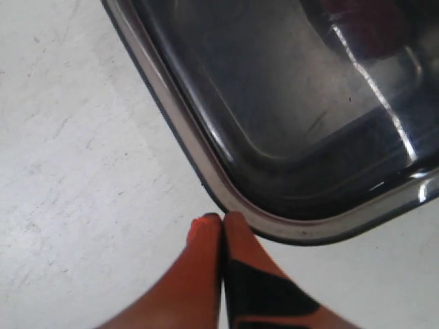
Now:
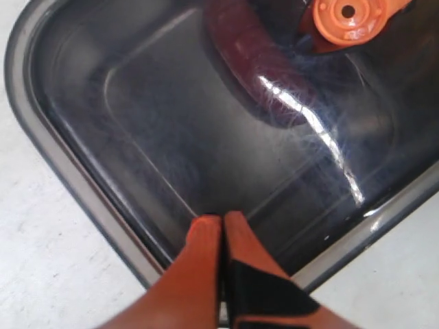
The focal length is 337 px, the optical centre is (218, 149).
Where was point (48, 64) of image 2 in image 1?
out of view
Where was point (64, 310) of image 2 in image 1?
[127, 227]
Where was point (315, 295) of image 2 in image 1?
[375, 237]
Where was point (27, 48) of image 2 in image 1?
out of view
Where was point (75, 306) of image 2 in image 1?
[138, 224]
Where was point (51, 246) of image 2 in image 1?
[117, 165]
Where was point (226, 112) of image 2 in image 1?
[298, 39]
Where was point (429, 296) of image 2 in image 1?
out of view
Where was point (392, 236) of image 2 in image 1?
out of view
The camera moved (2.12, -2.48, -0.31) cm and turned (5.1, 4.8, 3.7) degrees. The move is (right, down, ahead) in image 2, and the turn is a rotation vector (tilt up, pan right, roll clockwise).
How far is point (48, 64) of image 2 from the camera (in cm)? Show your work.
Same point in image 1: out of view, so can't triangulate
Depth by eye ≈ 14.7 cm
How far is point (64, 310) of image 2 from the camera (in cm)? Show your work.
Same point in image 1: (127, 227)
Lens distortion: small
With the camera's turn undone = (127, 227) rotated by (-5.1, -4.8, -3.7) degrees = (100, 269)
Shift in y = 269 - 310 = -41 px
Pixels from centre = 269 - 149 = 120 px
Depth = (focal length × move down - pixels from centre × move ahead) / shift = (337 × (-2.48) - 120 × (-0.31)) / (-41) = (-835.76 - (-37.2)) / (-41) = -798.56 / (-41) = 19.5 cm
